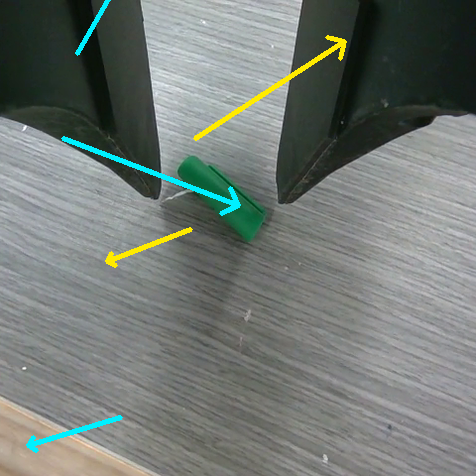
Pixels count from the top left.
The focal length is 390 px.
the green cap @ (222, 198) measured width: 13 mm
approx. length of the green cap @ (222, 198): 41 mm
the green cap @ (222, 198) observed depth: 153 mm
